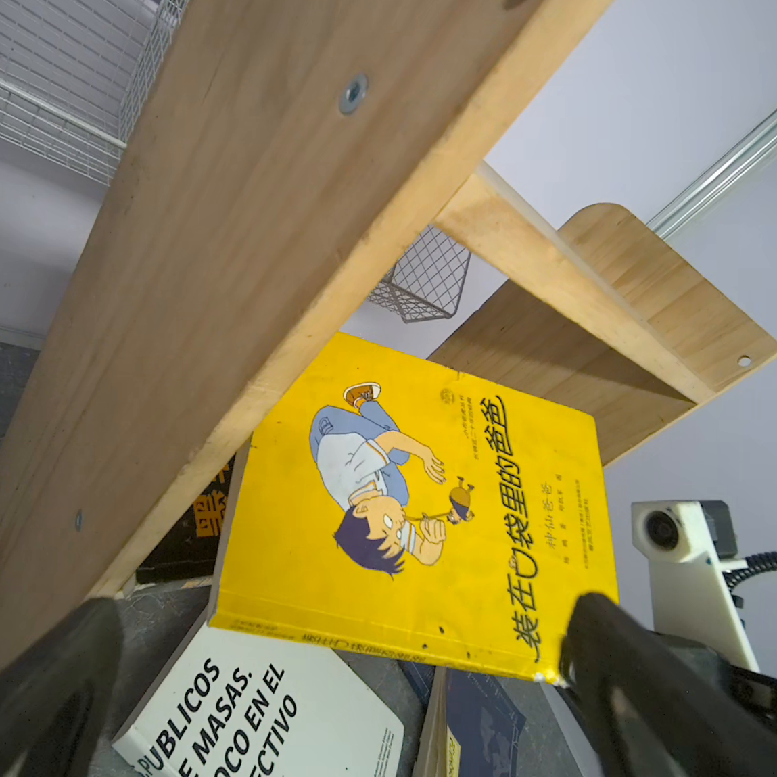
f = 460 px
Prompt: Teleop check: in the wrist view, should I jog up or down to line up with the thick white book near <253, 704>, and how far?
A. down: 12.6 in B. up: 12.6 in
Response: A

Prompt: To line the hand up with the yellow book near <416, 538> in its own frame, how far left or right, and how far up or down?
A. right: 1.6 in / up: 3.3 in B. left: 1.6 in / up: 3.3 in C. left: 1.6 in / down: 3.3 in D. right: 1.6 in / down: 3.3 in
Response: D

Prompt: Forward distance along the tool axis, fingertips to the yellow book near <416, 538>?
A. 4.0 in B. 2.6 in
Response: A

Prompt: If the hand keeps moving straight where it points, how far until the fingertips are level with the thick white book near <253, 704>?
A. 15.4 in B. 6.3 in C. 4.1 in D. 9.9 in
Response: B

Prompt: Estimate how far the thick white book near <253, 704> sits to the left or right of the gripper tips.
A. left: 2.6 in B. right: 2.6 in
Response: A

